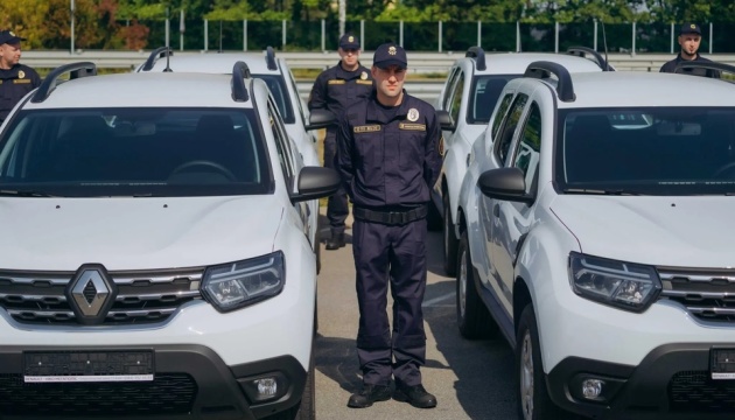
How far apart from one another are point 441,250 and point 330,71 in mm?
1952

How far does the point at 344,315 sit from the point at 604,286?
13.1 ft

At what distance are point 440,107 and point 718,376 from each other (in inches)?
320

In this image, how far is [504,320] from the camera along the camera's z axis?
24.8 feet

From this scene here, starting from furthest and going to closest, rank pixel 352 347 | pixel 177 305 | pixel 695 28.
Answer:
pixel 695 28 > pixel 352 347 > pixel 177 305

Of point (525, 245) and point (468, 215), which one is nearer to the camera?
point (525, 245)

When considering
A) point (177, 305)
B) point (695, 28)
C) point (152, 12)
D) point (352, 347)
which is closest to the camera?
point (177, 305)

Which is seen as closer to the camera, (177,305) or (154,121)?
(177,305)

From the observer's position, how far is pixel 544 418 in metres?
6.33

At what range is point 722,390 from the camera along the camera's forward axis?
19.6ft

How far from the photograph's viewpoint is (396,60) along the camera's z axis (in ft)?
23.6

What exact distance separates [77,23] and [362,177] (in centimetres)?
4497

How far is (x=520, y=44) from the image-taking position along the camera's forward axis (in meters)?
50.1

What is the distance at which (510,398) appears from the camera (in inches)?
300

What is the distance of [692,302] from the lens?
6012 mm

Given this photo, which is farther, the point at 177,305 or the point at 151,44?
the point at 151,44

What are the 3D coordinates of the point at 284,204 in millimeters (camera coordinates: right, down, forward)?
(-396, -25, 6852)

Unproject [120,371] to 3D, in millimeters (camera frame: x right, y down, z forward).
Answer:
(-997, 653, 5840)

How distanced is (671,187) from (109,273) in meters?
2.84

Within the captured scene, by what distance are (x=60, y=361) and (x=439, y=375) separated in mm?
2862

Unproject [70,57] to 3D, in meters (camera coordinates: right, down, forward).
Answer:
(-6.75, -3.46, 32.84)

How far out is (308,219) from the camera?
862cm

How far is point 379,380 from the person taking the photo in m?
7.43
